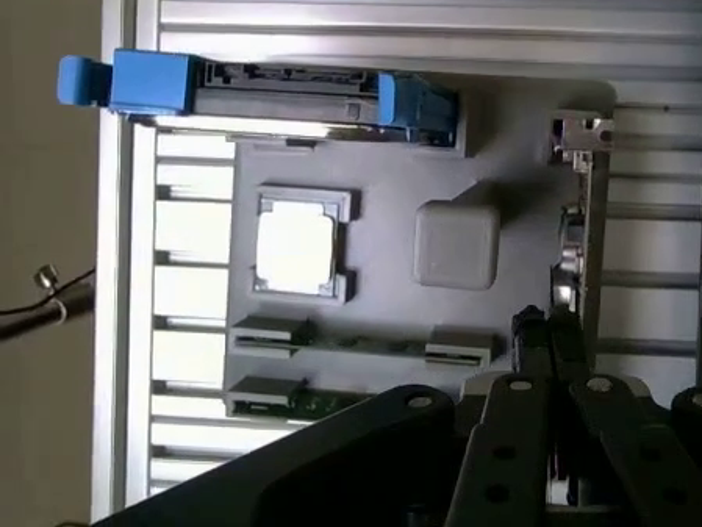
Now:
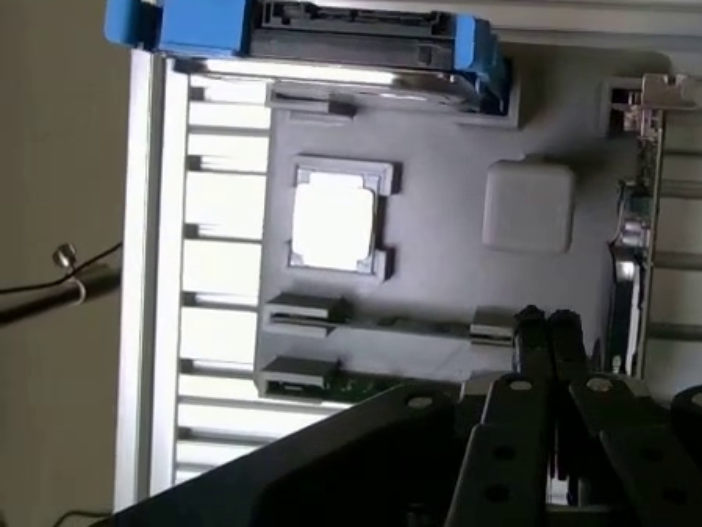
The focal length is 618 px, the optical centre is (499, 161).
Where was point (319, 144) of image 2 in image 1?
[282, 173]
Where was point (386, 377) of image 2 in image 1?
[350, 394]
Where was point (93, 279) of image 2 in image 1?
[74, 298]
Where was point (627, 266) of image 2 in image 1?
[564, 290]
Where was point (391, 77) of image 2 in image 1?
[325, 130]
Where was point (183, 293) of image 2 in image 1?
[155, 316]
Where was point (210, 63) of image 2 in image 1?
[159, 119]
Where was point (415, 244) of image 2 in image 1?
[374, 267]
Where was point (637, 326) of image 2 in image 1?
hidden
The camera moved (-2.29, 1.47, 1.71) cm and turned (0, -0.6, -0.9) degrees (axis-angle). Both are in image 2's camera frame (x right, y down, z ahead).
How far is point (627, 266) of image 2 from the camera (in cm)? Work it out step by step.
In image 1: (564, 290)
Lens distortion: small
Corrected for the turn = (564, 290) rotated by (0, 0.6, 0.9) degrees = (569, 291)
Parallax in x = 569 - 627 = -58 px
Pixels from centre = 569 - 499 = 70 px
Depth = (focal length * move right - pixels from centre * move ahead) / parallax = (618 * (-2.29) - 70 * 1.71) / (-58) = (-1415.22 - 119.7) / (-58) = -1534.92 / (-58) = 26.5 cm
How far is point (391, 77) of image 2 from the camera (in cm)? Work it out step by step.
In image 1: (325, 130)
Lens distortion: small
Corrected for the turn = (325, 130) rotated by (0, 0.6, 0.9) degrees = (332, 127)
Parallax in x = 332 - 391 = -59 px
Pixels from centre = 332 - 499 = -167 px
Depth = (focal length * move right - pixels from centre * move ahead) / parallax = (618 * (-2.29) - (-167) * 1.71) / (-59) = (-1415.22 - (-285.57)) / (-59) = -1129.65 / (-59) = 19.1 cm
